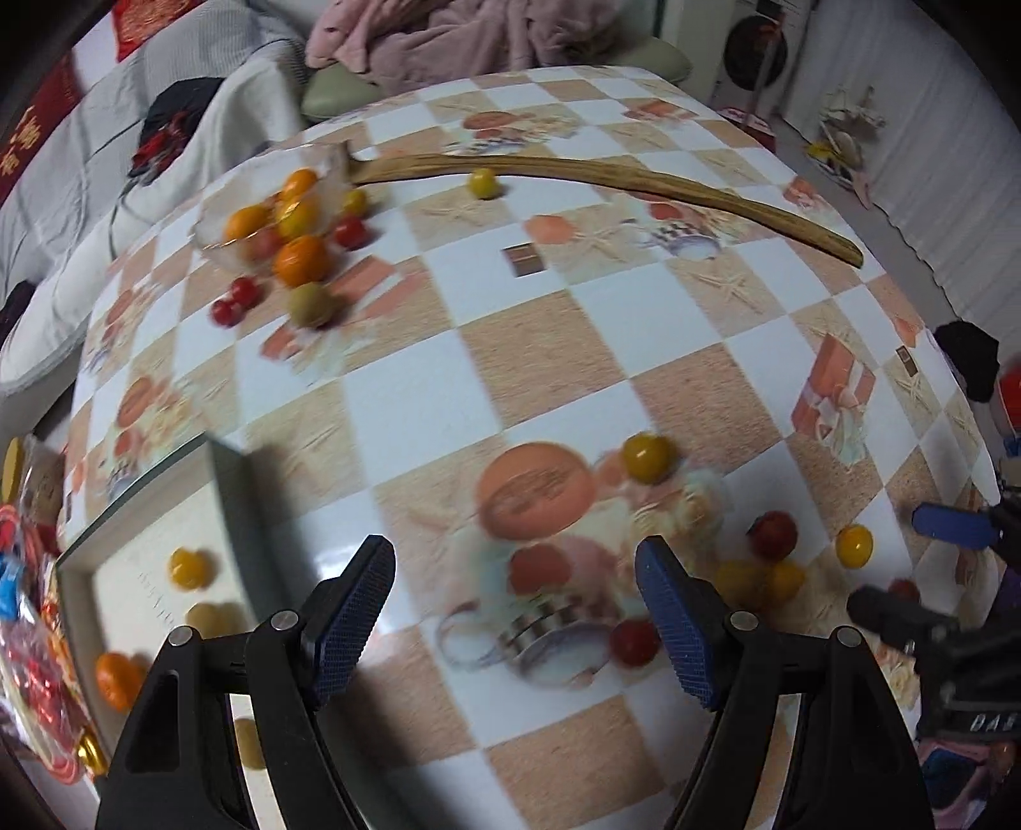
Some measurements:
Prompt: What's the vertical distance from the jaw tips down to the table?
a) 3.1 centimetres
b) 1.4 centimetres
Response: a

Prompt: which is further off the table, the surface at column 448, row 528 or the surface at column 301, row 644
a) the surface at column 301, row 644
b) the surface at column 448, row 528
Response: a

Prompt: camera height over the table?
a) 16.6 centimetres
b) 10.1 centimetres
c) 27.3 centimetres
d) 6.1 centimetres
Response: a

